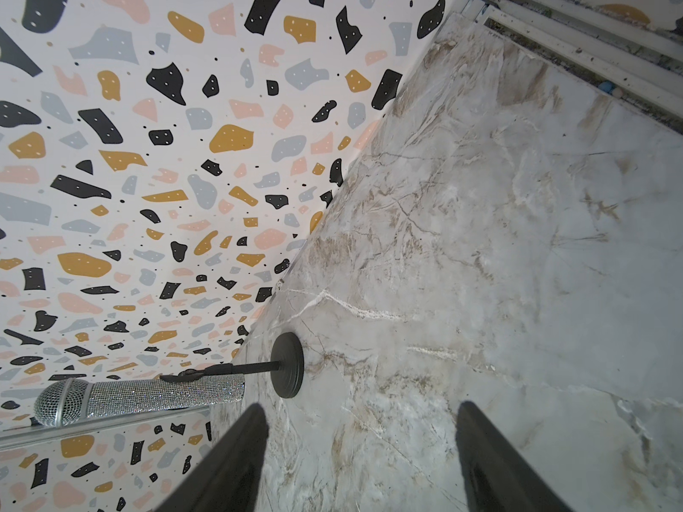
> Out of the spot at x=73, y=432 and the spot at x=41, y=295, which is closer in?
spot at x=41, y=295
> Estimate the distance from the camera to the spot at x=491, y=30. Give it in cm. Roughly is fine.
31
> how far the spot at x=41, y=295 from the spot at x=491, y=30
Give it in cm. Roughly is fine.
76
> Find the depth of the spot at x=236, y=154. Give it in cm. Roughly is fine.
45
